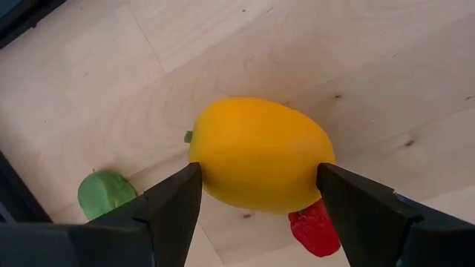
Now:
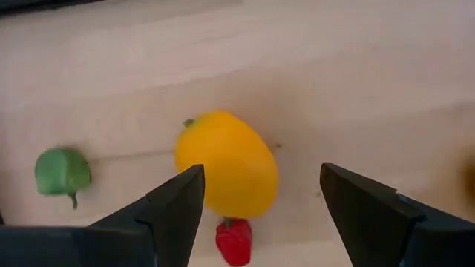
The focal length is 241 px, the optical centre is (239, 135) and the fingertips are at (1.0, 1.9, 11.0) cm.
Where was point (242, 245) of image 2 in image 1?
[325, 231]
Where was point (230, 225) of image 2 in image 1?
[304, 211]
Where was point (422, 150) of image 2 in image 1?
out of view
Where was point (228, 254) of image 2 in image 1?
[310, 244]
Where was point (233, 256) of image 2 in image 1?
[316, 245]
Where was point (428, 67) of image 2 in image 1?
out of view
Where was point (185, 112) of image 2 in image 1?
[205, 97]
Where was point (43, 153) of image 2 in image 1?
[81, 184]
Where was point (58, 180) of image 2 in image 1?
[104, 205]
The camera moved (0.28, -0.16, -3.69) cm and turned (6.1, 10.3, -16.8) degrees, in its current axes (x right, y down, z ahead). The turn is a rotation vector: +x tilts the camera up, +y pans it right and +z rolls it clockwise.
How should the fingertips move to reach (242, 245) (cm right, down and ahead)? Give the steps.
Same point in image 1: (325, 231)
Lens distortion: small
Without the rotation = (325, 231) rotated by (-6.1, -10.3, 16.8) degrees = (247, 273)
Parallax in y = 273 - 245 = 28 px
Pixels from centre = 273 - 135 = 138 px
Depth = (focal length × move down - pixels from centre × move ahead) / parallax = (241 × (-0.16) - 138 × (-3.69)) / 28 = (-38.56 - (-509.22)) / 28 = 470.66 / 28 = 16.8 cm
Right of the camera = (x - centre x) × depth / focal length = (242 - 239) × 16.8 / 241 = 0.2 cm
Down from the camera = (y - centre y) × depth / focal length = (245 - 135) × 16.8 / 241 = 7.7 cm
Offset = (right, down, depth) - fingertips = (0.2, 7.7, 16.8) - (1.0, 1.9, 11.0) = (-0.8, 5.8, 5.8) cm
Is that point where the fingertips would close? no
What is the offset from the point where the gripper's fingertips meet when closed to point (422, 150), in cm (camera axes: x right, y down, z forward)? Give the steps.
Same point in image 1: out of view, so can't triangulate
Estimated depth ≈ 18.5 cm
Right of the camera ≈ 14.2 cm
Down from the camera ≈ 1.1 cm
Offset = (right, down, depth) - fingertips = (14.2, 1.1, 18.5) - (1.0, 1.9, 11.0) = (13.2, -0.8, 7.5) cm
Is that point where the fingertips would close? no
